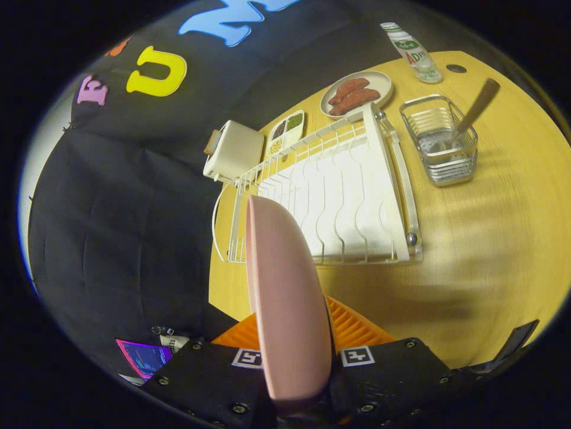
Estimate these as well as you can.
What's the length of the vector from the round dish @ (356, 94) to the small divided tray @ (285, 131) (centimeters)? Leave out the unit.
=> 26.4
Which would the camera see as farther away: the white toaster @ (233, 152) or the dish rack @ (333, 196)?
=> white toaster
Work out how far the small divided tray @ (285, 131) is from the camera's viewpoint. Measure in centimeters. Leave out the unit.
=> 56.3
